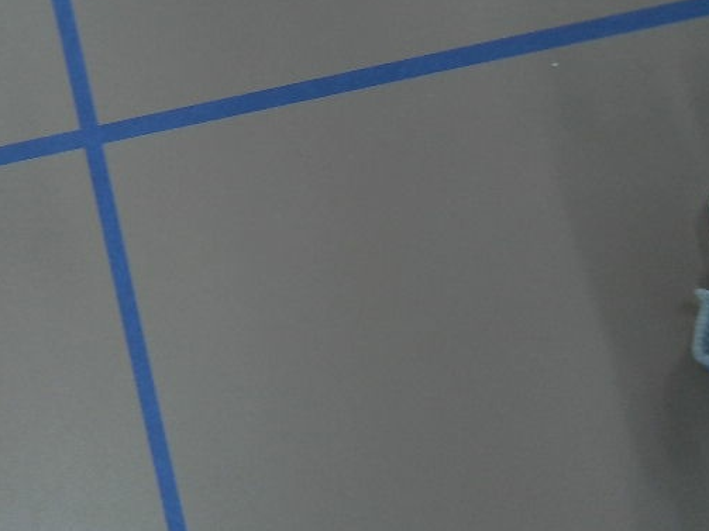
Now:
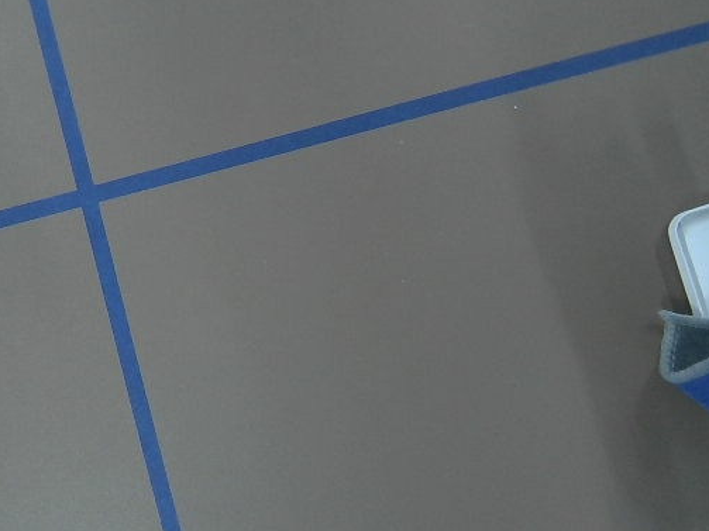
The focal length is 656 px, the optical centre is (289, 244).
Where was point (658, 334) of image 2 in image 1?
[693, 314]
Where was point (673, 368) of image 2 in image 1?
[707, 350]
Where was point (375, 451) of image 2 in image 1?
[383, 421]
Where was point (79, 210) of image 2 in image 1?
[82, 151]
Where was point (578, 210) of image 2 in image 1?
[616, 178]
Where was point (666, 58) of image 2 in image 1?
out of view
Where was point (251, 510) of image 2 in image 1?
[250, 476]
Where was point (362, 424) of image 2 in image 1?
[372, 393]
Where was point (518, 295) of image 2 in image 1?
[545, 265]
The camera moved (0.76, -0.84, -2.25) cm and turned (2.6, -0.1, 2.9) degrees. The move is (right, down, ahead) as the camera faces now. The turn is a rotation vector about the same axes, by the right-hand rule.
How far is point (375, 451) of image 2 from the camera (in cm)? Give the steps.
Same point in image 1: (383, 421)
Lens distortion: small
With the camera's turn undone = (383, 421) rotated by (-2.6, 0.1, -2.9) degrees = (395, 448)
Shift in x = 395 - 375 = 20 px
Pixels from centre = 395 - 289 = 106 px
Depth = (focal length × move right - pixels from centre × move ahead) / shift = (656 × 0.76 - 106 × (-2.25)) / 20 = (498.56 - (-238.5)) / 20 = 737.06 / 20 = 36.9 cm
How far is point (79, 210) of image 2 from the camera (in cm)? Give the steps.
Same point in image 1: (82, 151)
Lens distortion: small
With the camera's turn undone = (82, 151) rotated by (-2.6, 0.1, -2.9) degrees = (81, 192)
Shift in y = 192 - 210 = -18 px
Pixels from centre = 192 - 244 = -52 px
Depth = (focal length × move down - pixels from centre × move ahead) / shift = (656 × (-0.84) - (-52) × (-2.25)) / (-18) = (-551.04 - 117) / (-18) = -668.04 / (-18) = 37.1 cm
